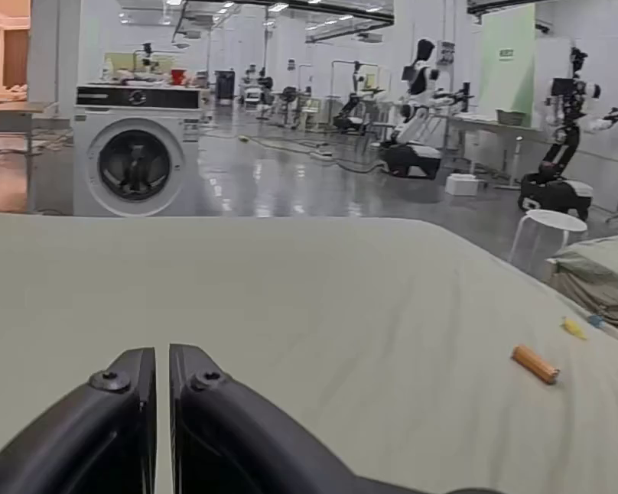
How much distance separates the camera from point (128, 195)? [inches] 75.1 inches
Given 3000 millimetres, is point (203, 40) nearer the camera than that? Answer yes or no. No
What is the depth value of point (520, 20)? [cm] 439.5 centimetres
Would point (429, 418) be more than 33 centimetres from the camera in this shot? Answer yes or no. Yes
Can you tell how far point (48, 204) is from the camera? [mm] 2512 millimetres
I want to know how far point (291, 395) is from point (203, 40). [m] 7.429 metres
